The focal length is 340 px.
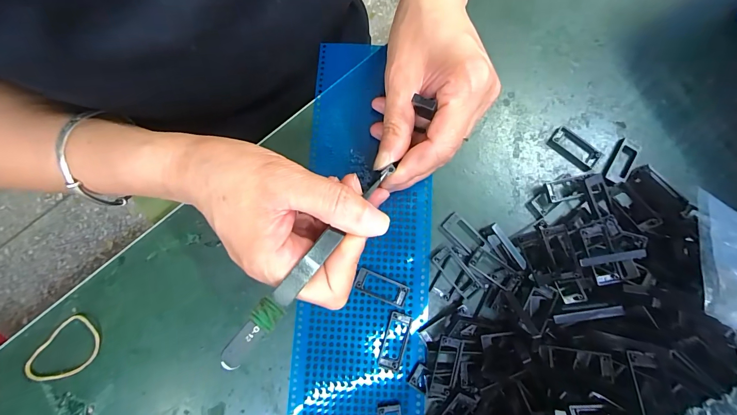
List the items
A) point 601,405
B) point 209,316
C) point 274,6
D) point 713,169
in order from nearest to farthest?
point 601,405
point 274,6
point 209,316
point 713,169

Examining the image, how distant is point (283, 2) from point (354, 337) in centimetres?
21.9

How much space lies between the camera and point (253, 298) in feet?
0.756

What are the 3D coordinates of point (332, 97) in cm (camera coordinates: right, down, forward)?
(-2.7, -8.2, 25.3)

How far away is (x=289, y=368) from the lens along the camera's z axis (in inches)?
8.82

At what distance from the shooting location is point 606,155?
25.0cm

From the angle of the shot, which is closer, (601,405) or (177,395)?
(601,405)

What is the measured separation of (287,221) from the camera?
17.9 centimetres

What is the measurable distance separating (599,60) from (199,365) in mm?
367

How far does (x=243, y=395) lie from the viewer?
0.221 m

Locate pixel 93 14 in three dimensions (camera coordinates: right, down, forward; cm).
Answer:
(-12.5, -8.8, 15.5)

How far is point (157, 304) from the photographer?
0.743ft

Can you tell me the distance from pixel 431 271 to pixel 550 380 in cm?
9.3

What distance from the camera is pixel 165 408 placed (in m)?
0.216

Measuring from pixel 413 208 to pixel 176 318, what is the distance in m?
0.176

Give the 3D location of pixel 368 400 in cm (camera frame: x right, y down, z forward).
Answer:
(0.0, 12.6, 22.1)

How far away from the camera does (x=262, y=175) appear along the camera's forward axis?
0.172m

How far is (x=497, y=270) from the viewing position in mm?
237

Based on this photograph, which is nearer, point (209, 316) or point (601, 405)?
point (601, 405)

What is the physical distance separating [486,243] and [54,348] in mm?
295

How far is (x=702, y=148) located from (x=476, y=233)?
0.186 metres

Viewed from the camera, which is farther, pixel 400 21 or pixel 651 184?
pixel 651 184

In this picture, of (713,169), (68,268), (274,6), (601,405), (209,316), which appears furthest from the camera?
(68,268)
